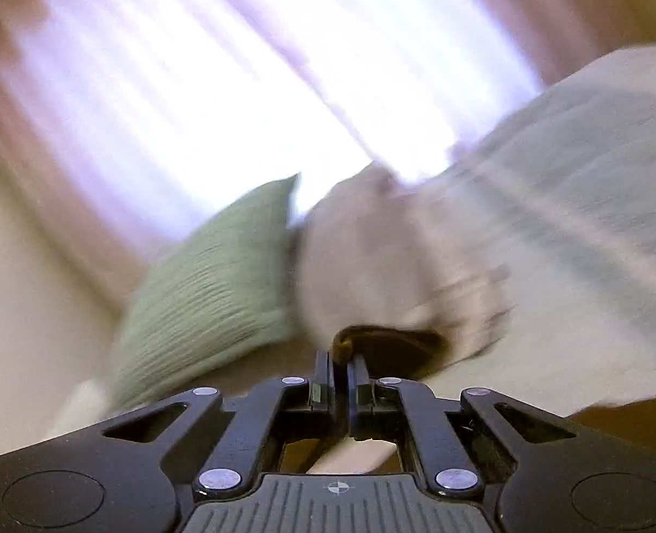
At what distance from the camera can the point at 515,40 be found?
1.077 meters

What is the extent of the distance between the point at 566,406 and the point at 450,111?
1205 mm

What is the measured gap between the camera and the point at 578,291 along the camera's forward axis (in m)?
0.294

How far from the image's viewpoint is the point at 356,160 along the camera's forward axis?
1.398 meters

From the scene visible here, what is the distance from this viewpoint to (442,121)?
4.122 ft

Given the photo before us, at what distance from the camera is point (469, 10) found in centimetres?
106.6

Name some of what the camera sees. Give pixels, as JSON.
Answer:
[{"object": "bright curtained window", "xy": [230, 71]}, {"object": "brown garment", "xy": [347, 343]}]

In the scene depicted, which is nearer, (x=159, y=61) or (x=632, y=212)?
(x=632, y=212)

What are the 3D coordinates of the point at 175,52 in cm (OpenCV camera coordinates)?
(-62.4, -86.4, 137.1)

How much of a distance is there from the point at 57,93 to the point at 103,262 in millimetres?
909

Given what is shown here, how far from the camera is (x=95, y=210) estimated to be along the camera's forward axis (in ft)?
5.582

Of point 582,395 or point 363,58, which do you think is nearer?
point 582,395

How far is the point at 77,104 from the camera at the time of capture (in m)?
1.525

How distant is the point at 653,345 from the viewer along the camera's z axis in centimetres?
20.3

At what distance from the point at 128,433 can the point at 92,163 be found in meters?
1.960

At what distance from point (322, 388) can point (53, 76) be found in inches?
86.17

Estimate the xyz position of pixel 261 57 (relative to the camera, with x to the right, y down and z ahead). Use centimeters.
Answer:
(-24.9, -76.2, 130.6)

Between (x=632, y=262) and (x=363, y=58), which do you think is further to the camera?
(x=363, y=58)
